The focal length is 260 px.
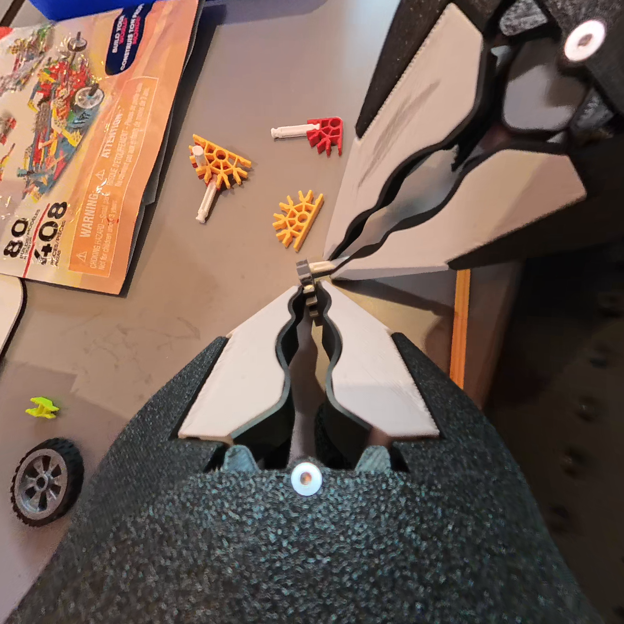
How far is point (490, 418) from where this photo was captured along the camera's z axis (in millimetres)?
115

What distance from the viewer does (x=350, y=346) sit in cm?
9.0

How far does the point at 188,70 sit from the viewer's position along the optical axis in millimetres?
209

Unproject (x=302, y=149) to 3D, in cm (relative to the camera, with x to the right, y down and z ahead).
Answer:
(-0.6, -10.8, 17.5)

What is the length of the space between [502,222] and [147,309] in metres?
0.194

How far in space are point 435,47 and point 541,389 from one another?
12.8 cm

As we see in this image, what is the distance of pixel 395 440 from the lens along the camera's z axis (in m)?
0.062

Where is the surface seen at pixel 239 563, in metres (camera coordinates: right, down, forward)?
(-0.011, 0.039, 0.041)

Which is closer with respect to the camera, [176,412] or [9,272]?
[176,412]

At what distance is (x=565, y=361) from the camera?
0.108 meters

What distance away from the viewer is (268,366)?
8.2cm

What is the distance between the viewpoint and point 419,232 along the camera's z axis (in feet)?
0.333

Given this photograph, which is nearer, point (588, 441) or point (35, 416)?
point (588, 441)

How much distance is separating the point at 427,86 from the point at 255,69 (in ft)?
0.589

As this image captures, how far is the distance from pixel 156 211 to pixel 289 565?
0.215m

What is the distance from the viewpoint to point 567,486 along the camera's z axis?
99 millimetres

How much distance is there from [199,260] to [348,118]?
136 millimetres

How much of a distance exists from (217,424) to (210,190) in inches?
6.31

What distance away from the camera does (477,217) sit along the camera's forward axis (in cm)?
8.8

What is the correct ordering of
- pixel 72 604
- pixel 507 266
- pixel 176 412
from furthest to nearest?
1. pixel 507 266
2. pixel 176 412
3. pixel 72 604

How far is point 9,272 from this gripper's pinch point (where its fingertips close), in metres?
0.229

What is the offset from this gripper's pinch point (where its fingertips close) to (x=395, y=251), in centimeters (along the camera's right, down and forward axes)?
(3.5, -1.0, -4.1)

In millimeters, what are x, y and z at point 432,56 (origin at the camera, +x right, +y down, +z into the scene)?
(35, -75, 77)

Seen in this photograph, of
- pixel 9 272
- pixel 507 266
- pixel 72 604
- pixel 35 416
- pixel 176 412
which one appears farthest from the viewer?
pixel 9 272

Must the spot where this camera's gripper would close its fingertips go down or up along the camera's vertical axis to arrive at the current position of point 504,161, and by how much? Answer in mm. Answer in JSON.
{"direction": "up", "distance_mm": 29}

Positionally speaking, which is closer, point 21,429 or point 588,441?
point 588,441

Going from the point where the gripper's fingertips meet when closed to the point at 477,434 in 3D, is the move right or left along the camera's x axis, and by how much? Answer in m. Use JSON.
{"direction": "right", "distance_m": 0.040}
